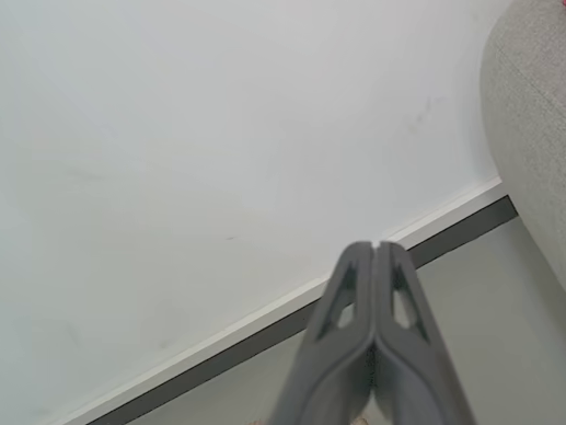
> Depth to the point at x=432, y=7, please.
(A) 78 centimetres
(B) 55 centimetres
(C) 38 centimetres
(B) 55 centimetres
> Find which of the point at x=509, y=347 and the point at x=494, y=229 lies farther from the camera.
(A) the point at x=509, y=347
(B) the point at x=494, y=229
(B) the point at x=494, y=229
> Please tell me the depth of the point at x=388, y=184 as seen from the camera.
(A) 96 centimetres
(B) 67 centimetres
(B) 67 centimetres
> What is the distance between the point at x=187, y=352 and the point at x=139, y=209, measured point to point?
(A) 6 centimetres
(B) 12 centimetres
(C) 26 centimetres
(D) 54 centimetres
(C) 26 centimetres
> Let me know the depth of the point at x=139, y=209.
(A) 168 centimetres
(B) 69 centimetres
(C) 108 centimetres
(B) 69 centimetres
